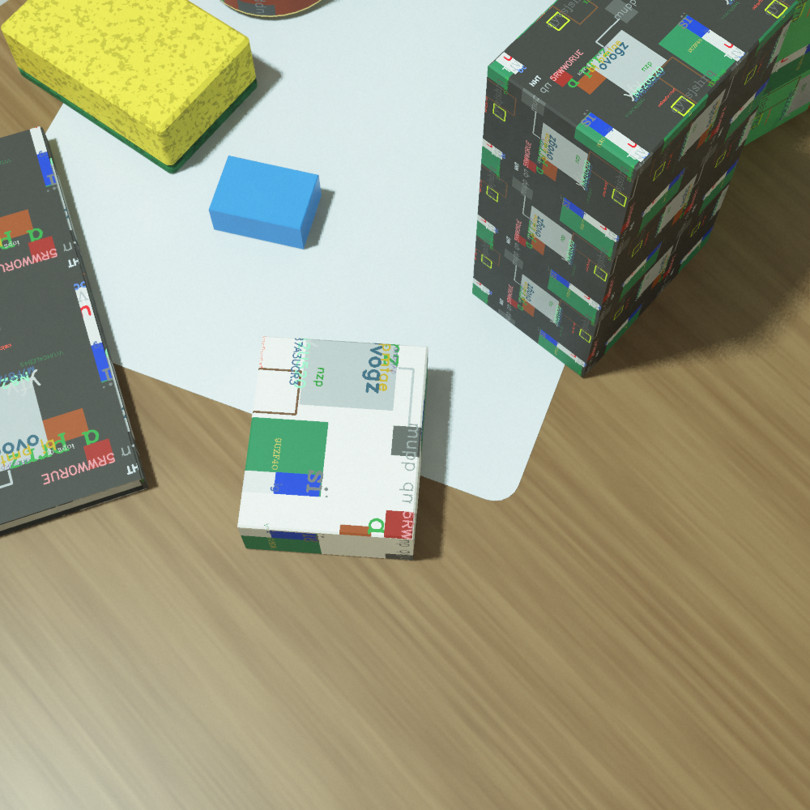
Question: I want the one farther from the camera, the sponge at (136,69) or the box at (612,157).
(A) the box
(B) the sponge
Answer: (B)

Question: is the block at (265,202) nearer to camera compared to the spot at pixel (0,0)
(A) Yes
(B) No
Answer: (A)

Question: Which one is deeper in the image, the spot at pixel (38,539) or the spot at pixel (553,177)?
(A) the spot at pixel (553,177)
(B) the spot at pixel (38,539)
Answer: (B)

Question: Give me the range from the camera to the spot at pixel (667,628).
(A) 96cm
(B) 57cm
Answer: (B)

